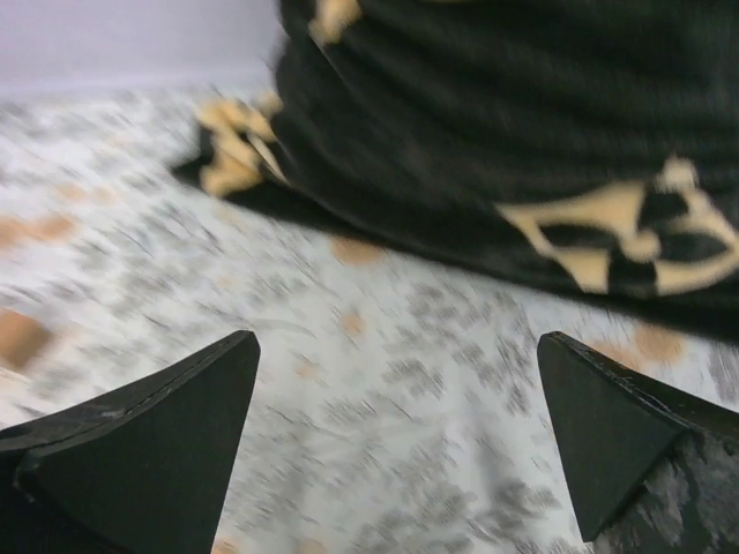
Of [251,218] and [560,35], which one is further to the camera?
[251,218]

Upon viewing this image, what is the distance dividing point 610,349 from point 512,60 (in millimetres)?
177

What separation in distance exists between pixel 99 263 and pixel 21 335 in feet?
0.240

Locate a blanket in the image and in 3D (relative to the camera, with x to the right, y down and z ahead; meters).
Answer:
(552, 139), at (0.094, -0.071, 0.252)

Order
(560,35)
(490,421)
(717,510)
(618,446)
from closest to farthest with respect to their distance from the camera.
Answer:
(717,510)
(618,446)
(560,35)
(490,421)

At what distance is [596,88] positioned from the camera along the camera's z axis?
239 millimetres

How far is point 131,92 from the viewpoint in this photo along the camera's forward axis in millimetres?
495

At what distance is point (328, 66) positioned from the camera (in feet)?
1.032

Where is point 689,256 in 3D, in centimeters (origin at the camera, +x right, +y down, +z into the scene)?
(18.9, -1.2, 28.2)

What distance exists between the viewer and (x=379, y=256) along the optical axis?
34.9cm

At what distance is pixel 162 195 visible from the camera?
39.7cm

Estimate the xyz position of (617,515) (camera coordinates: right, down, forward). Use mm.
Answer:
(48, 47, 94)

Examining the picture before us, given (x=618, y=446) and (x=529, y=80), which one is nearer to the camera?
(x=618, y=446)

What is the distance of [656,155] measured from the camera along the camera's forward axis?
250mm

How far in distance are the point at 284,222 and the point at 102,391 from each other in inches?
6.36

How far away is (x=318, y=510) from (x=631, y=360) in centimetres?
19.9

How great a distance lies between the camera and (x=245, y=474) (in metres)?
0.256

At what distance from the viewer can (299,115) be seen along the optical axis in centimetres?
34.2
